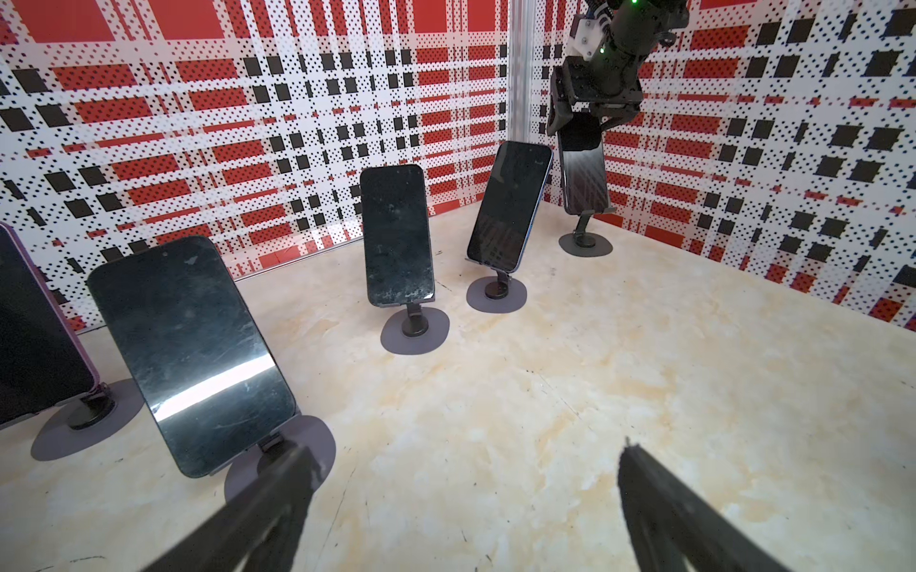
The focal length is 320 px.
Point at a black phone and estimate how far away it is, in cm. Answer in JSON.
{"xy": [396, 217], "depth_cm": 35.2}
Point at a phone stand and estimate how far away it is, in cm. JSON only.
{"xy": [93, 418], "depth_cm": 31.1}
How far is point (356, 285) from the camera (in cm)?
48.5
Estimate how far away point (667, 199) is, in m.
0.568
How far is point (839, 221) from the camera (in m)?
0.413
